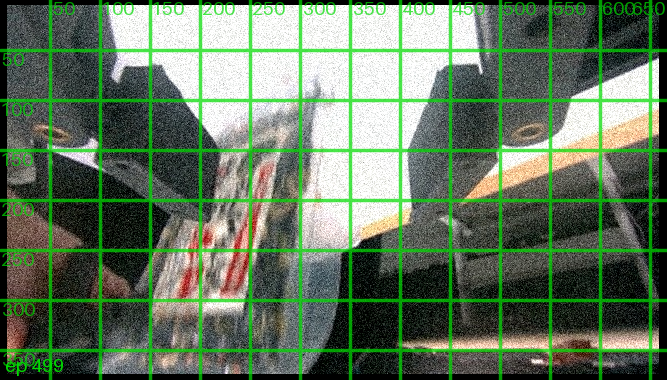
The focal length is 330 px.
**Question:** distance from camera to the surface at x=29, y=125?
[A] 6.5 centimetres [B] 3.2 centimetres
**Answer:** A

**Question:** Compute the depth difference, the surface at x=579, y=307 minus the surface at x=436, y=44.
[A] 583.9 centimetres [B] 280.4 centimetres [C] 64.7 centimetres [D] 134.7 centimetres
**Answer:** D

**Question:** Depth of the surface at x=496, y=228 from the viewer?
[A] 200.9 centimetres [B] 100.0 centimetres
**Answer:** A

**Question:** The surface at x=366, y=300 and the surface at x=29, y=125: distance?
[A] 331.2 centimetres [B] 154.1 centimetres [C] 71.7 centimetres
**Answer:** B

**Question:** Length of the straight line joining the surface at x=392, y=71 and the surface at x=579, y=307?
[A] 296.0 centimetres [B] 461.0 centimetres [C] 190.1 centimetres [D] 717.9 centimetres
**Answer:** C

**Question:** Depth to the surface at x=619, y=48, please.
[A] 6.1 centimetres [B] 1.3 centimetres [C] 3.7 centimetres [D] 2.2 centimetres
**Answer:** A

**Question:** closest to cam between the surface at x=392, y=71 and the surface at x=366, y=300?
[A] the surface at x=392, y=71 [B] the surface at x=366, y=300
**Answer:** A

